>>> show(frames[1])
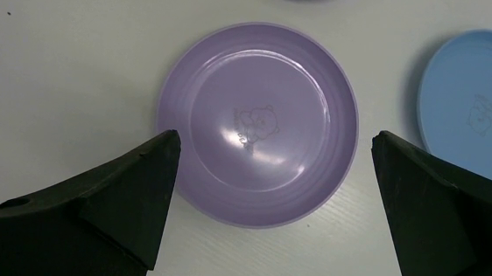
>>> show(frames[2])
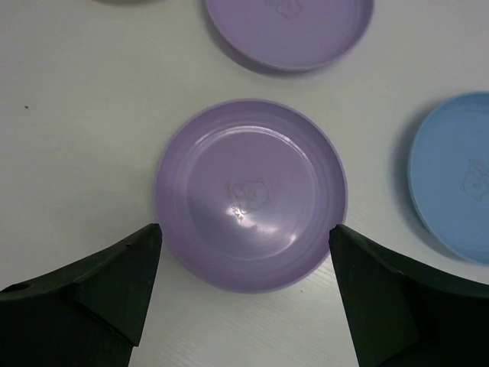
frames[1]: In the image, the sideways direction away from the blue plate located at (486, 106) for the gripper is left.
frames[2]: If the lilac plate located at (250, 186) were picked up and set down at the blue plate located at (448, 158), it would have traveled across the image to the right.
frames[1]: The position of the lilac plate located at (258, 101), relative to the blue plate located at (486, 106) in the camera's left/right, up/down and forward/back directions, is 10.7 inches left, 0.3 inches up and 2.2 inches back.
